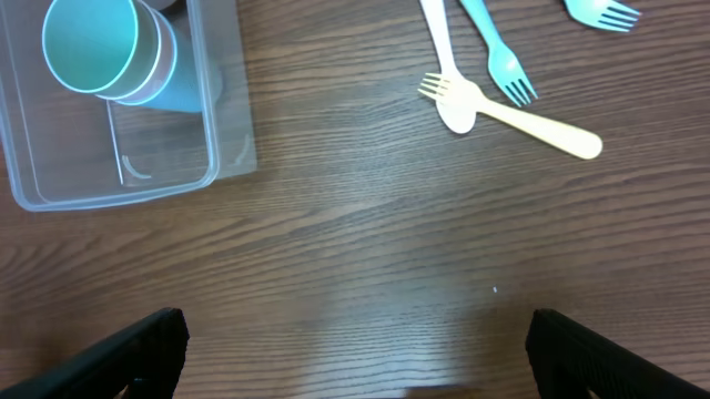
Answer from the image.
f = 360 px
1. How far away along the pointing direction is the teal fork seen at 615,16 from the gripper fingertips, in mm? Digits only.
250
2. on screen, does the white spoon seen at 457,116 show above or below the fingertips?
above
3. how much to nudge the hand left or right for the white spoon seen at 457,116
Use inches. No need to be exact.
4 to the right
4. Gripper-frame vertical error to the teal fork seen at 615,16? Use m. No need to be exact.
0.09 up
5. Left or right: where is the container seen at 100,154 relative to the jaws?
left
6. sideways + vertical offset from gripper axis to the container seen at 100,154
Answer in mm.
277 to the left, 48 down
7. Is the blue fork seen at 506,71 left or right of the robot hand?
right
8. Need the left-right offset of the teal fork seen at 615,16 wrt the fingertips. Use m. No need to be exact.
0.21 to the right
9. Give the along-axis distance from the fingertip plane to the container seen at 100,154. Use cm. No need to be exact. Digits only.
30
